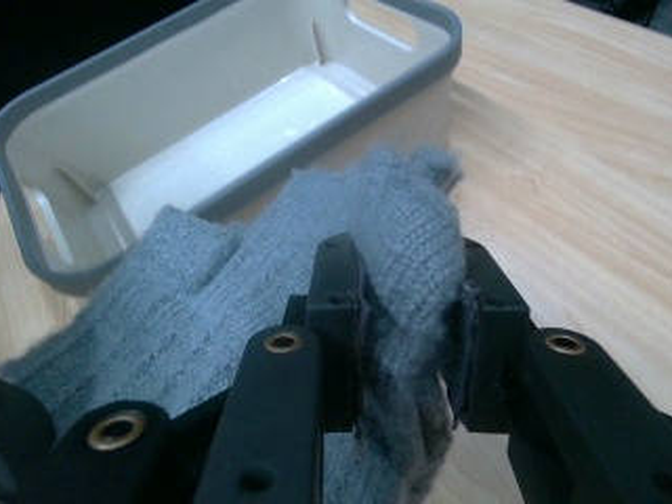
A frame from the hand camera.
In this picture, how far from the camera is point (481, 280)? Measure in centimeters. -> 8.0
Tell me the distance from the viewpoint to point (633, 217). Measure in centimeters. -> 26.5
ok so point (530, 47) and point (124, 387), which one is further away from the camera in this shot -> point (530, 47)
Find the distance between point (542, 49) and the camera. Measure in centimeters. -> 37.1
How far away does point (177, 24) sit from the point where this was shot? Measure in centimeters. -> 34.0
